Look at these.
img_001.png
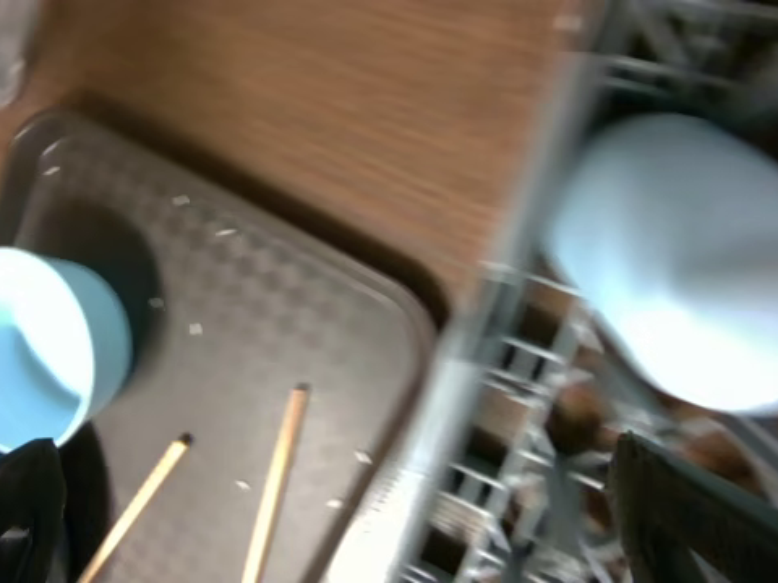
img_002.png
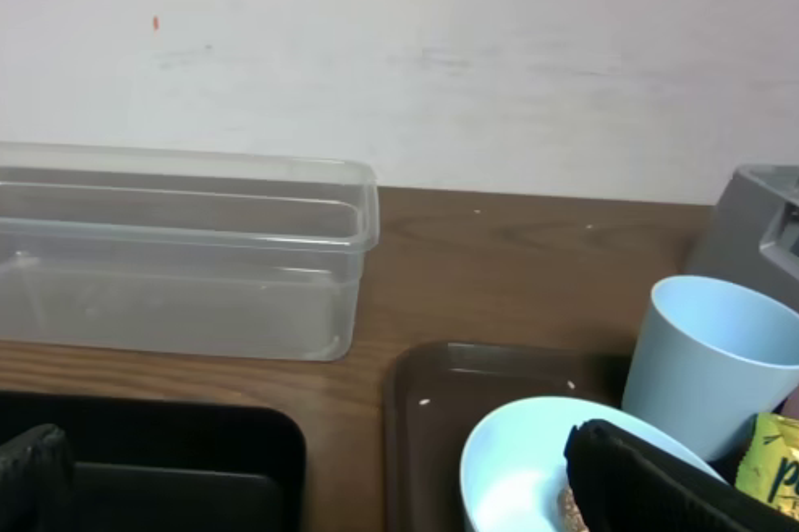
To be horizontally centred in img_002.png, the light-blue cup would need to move left.
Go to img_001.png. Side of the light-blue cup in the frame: left.
